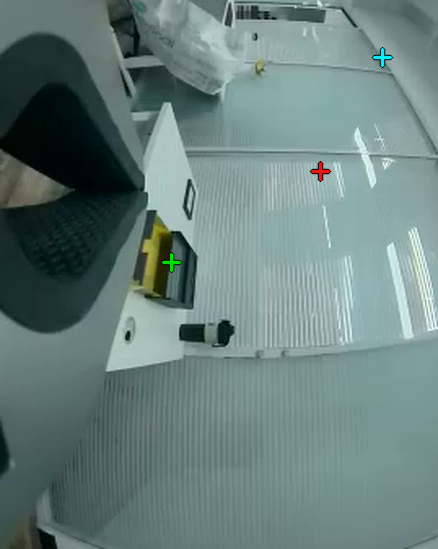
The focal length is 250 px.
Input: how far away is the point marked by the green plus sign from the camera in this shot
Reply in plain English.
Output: Roughly 0.729 m from the viewpoint.
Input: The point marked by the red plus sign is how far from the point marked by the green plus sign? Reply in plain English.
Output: ~1.008 m
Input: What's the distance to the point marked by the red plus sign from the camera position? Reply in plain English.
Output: It's about 1.218 m away.
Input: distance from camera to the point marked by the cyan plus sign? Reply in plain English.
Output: That's 1.411 m.
